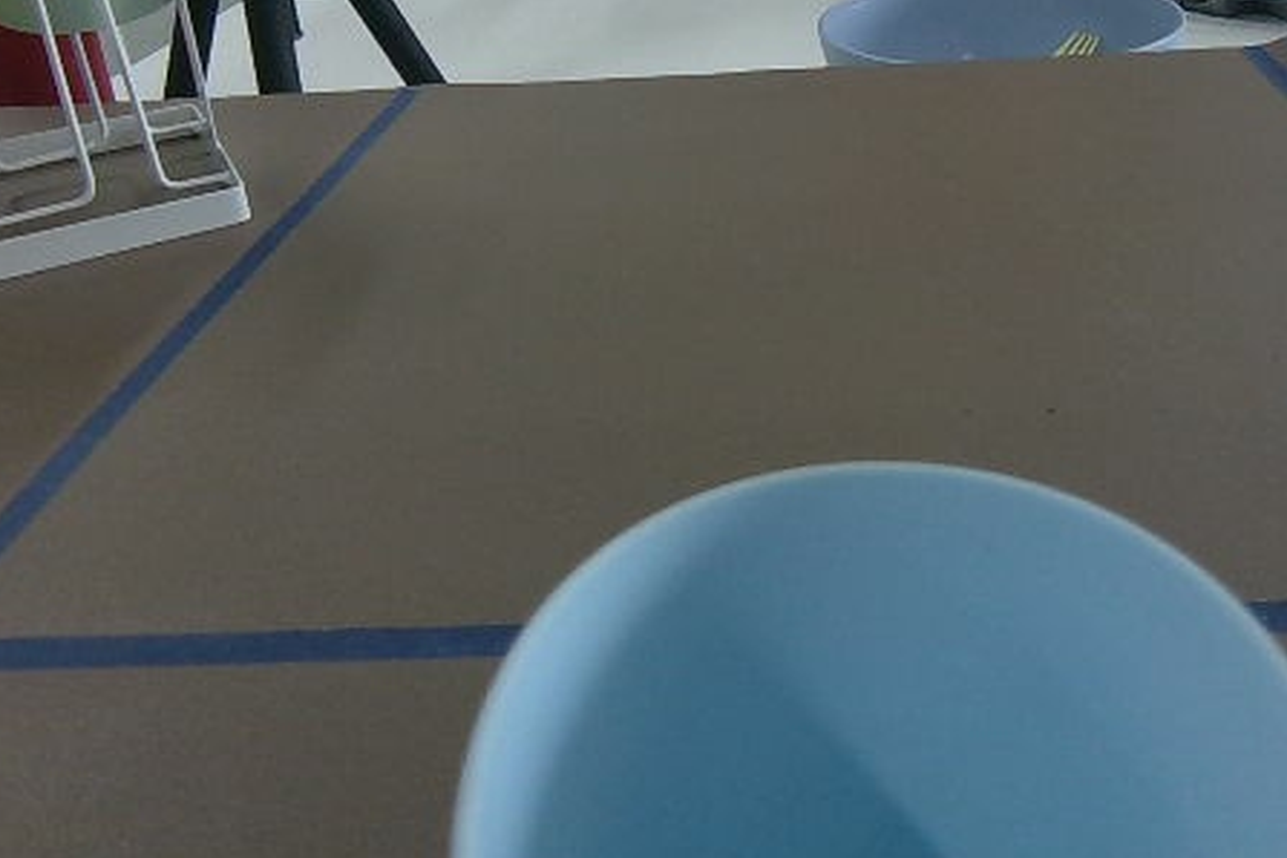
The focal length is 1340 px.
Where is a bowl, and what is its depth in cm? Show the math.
Location: (971, 15)
Endpoints: (818, 25), (1178, 10)
Size in the image = sqrt((1178 - 818)^2 + (25 - 10)^2) = 360 px
Physical size: about 19.7 cm
Depth = focal length * physical size / size in the image = 1340 * 19.7 / 360 = 73.3 cm
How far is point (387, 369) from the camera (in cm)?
39.0
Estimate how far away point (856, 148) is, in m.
0.54
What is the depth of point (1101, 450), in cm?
33.0
